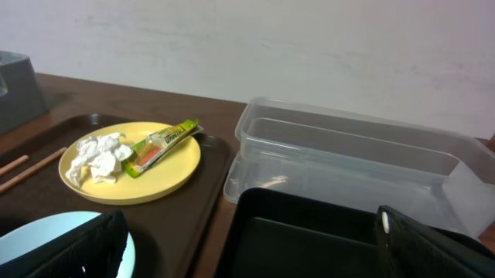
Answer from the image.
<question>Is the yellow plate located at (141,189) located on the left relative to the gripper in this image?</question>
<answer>yep</answer>
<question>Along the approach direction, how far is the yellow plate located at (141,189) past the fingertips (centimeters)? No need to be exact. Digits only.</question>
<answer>19</answer>
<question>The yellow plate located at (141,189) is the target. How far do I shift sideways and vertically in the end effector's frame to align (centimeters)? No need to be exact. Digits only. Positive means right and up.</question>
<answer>(-13, -12)</answer>
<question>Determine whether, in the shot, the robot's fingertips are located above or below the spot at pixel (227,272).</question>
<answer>above</answer>
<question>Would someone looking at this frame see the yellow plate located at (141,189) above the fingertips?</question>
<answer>yep</answer>
